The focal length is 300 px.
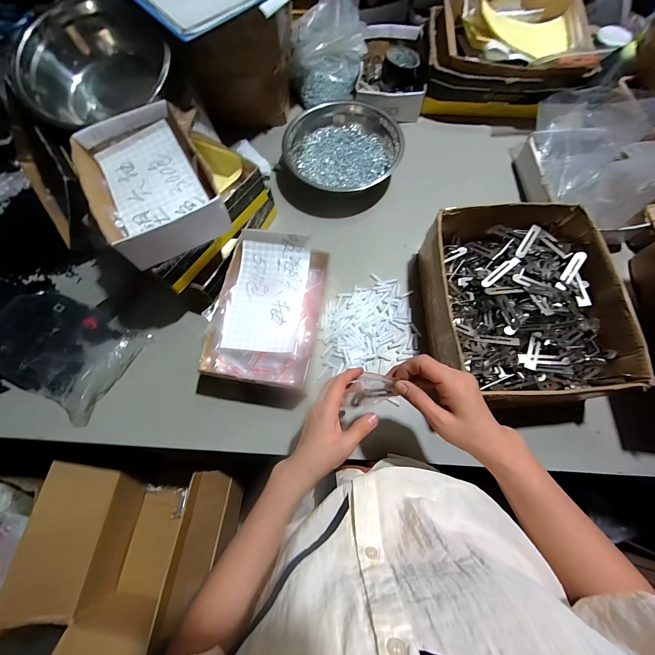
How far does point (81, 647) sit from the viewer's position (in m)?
0.53

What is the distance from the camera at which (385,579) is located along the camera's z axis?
241 millimetres

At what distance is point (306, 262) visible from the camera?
0.54m

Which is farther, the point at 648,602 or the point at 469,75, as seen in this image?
the point at 469,75

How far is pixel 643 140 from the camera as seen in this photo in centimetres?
51.3

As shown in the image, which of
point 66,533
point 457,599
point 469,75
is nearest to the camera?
point 457,599

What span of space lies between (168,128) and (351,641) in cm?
65.1

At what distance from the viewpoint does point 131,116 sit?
463 mm

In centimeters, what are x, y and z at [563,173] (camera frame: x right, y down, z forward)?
(46.1, -30.1, 59.1)

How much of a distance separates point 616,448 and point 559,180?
0.50 meters

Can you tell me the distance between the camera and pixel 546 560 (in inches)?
12.66

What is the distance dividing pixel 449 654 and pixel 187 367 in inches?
19.81

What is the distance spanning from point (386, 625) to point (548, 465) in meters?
0.48

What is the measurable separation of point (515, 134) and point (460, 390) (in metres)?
0.69

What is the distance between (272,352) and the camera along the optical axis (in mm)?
490

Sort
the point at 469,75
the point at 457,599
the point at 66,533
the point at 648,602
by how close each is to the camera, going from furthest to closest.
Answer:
1. the point at 469,75
2. the point at 66,533
3. the point at 648,602
4. the point at 457,599

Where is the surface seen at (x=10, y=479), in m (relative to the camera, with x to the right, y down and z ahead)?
(-0.740, 0.356, 0.707)

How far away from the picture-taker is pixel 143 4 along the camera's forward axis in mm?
476

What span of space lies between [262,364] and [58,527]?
519mm

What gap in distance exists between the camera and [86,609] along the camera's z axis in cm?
56.6

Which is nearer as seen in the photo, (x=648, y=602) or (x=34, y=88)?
(x=648, y=602)

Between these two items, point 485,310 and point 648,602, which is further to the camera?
point 485,310

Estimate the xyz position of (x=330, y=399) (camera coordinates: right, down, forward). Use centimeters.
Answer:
(0.3, 9.5, 39.8)
